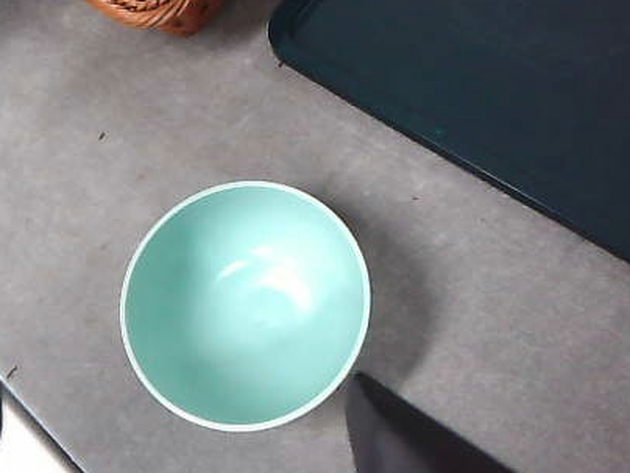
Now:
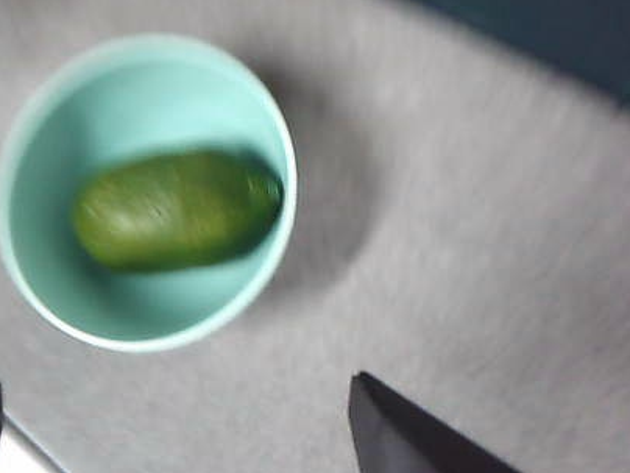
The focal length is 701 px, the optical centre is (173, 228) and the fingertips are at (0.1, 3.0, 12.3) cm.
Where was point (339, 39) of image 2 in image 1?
[400, 192]
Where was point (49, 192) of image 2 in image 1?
[157, 294]
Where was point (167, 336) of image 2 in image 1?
[248, 423]
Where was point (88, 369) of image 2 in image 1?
[172, 449]
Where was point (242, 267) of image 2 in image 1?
[318, 371]
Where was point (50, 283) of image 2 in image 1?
[156, 367]
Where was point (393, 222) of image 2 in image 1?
[443, 345]
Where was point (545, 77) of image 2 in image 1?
[571, 239]
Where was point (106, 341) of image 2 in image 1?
[195, 417]
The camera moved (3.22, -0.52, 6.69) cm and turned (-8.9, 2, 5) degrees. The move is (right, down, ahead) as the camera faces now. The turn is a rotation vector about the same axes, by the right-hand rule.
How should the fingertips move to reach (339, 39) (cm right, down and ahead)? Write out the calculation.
In image 1: (400, 192)
Lens distortion: small
Corrected for the turn = (400, 192) rotated by (8.9, -2, -5) degrees = (369, 63)
Disparity in x = 369 - 339 = 30 px
Pixels from centre = 369 - 173 = 196 px
Depth = (focal length · move right - pixels from centre · move ahead) / disparity = (701 · 3.22 - 196 · 6.69) / 30 = (2257.22 - 1311.24) / 30 = 945.98 / 30 = 31.5 cm
Right of the camera = (x - centre x) · depth / focal length = (339 - 173) · 31.5 / 701 = 7.5 cm
Down from the camera = (y - centre y) · depth / focal length = (39 - 228) · 31.5 / 701 = -8.5 cm
From the fingertips = (right, down, depth) - fingertips = (7.5, -8.5, 31.5) - (0.1, 3.0, 12.3) = (7.4, -11.5, 19.2) cm
Between the fingers? no
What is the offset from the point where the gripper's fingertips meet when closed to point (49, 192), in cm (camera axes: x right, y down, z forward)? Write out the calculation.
In image 1: (157, 294)
Lens distortion: small
Corrected for the turn = (157, 294) rotated by (8.9, -2, -5) degrees = (134, 187)
Disparity in x = 134 - 49 = 85 px
Pixels from centre = 134 - 173 = -39 px
Depth = (focal length · move right - pixels from centre · move ahead) / disparity = (701 · 3.22 - (-39) · 6.69) / 85 = (2257.22 - (-260.91)) / 85 = 2518.13 / 85 = 29.6 cm
Right of the camera = (x - centre x) · depth / focal length = (49 - 173) · 29.6 / 701 = -5.2 cm
Down from the camera = (y - centre y) · depth / focal length = (192 - 228) · 29.6 / 701 = -1.5 cm
From the fingertips = (right, down, depth) - fingertips = (-5.2, -1.5, 29.6) - (0.1, 3.0, 12.3) = (-5.3, -4.5, 17.3) cm
Between the fingers? no
